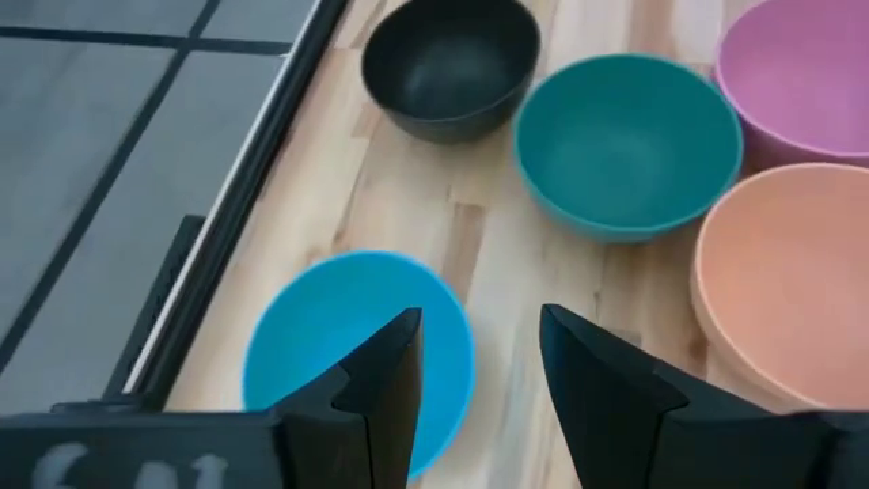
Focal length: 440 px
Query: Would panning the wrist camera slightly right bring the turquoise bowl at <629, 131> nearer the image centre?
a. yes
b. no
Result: a
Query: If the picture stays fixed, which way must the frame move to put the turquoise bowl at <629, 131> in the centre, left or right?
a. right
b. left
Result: a
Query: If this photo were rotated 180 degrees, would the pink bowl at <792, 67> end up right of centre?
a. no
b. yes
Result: a
